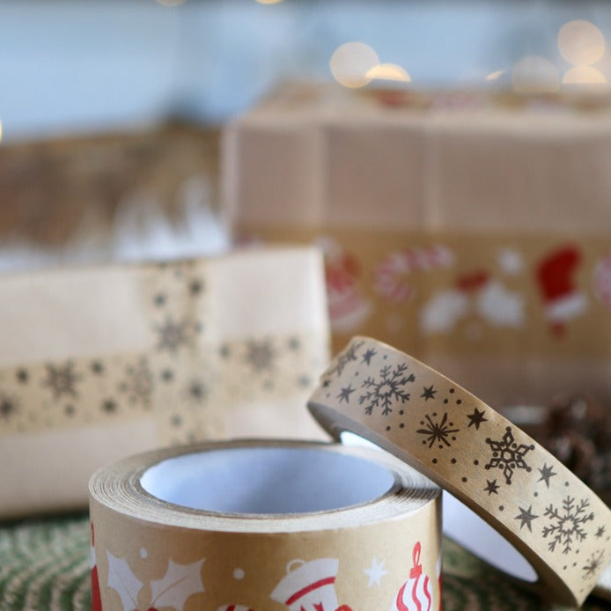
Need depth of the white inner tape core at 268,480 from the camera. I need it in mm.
Roughly 536 mm.
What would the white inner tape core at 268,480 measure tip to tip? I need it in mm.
About 80 mm.
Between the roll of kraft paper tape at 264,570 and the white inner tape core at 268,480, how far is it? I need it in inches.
Around 3.4 in, point to point.
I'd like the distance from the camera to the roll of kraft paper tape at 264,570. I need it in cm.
Maybe 45.0 cm.
